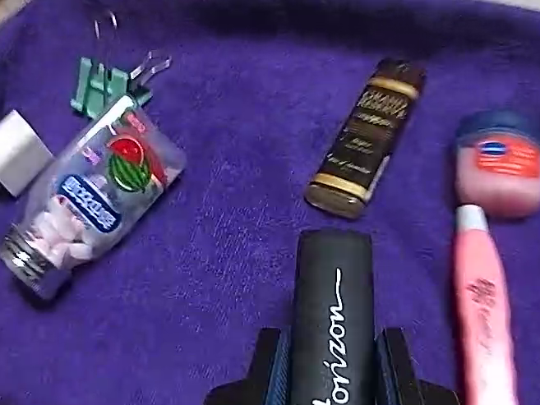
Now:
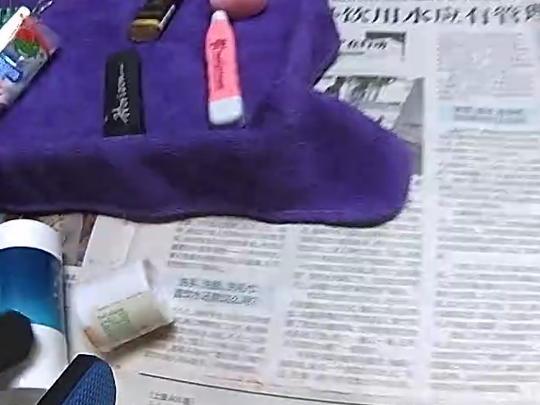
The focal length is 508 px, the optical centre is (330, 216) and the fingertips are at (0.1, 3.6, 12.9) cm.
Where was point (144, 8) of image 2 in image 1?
[336, 149]
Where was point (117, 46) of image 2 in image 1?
[286, 207]
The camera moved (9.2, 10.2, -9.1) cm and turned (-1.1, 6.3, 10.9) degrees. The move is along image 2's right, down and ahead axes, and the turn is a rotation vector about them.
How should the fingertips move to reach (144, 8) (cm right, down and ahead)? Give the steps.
Same point in image 1: (336, 149)
Lens distortion: too large to triangulate
Depth by eye ≈ 28.1 cm
Right of the camera ≈ -11.6 cm
Down from the camera ≈ -12.9 cm
Offset = (right, down, depth) − fingertips = (-11.6, -12.9, 28.1) − (0.1, 3.6, 12.9) = (-11.7, -16.5, 15.2) cm
Between the fingers? no
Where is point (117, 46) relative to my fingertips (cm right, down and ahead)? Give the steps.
Same point in image 1: (286, 207)
Lens distortion: too large to triangulate
Depth by eye ≈ 27.8 cm
Right of the camera ≈ -13.0 cm
Down from the camera ≈ -10.4 cm
Offset = (right, down, depth) − fingertips = (-13.0, -10.4, 27.8) − (0.1, 3.6, 12.9) = (-13.1, -14.0, 14.9) cm
Between the fingers? no
